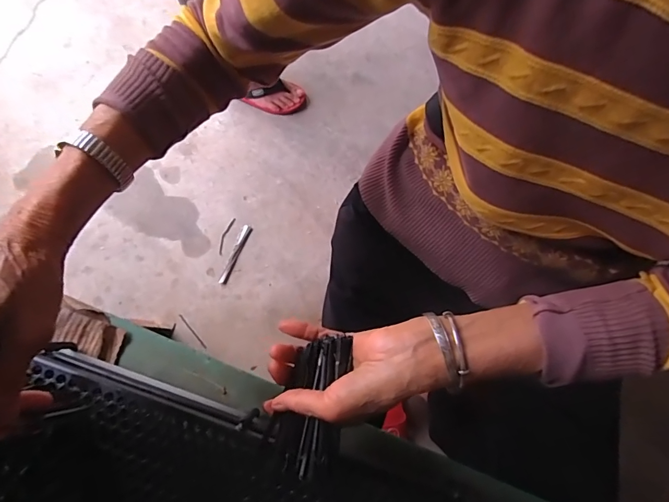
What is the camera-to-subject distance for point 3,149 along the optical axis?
1.171 meters

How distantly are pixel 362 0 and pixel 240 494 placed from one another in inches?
15.59

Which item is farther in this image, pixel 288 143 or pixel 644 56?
pixel 288 143

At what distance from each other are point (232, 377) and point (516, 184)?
34.7 centimetres

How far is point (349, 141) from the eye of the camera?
3.820ft

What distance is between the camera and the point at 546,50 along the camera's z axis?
21.1cm

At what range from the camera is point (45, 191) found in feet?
0.906

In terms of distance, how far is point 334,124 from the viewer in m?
1.172

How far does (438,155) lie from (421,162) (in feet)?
0.071

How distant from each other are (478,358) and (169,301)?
3.051 ft

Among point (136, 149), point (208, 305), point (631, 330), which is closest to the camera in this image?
point (631, 330)

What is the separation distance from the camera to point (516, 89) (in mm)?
239

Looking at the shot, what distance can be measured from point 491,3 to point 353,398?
26.3 cm

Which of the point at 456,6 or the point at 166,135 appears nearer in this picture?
the point at 456,6

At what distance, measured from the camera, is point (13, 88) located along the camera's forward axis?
1234mm

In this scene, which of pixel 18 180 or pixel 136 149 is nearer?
pixel 136 149

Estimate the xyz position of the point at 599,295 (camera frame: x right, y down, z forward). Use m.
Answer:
(0.209, 0.035, 0.316)

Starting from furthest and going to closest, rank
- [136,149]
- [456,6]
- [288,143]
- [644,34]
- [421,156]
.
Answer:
1. [288,143]
2. [421,156]
3. [136,149]
4. [456,6]
5. [644,34]

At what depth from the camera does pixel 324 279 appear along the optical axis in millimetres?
1088

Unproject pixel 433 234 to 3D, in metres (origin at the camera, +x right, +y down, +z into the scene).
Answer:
(0.109, -0.018, 0.441)

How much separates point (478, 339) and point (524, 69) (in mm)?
184

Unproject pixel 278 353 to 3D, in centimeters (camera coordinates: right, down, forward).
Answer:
(-4.8, 8.8, 34.7)

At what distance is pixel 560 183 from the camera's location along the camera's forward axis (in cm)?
28.8
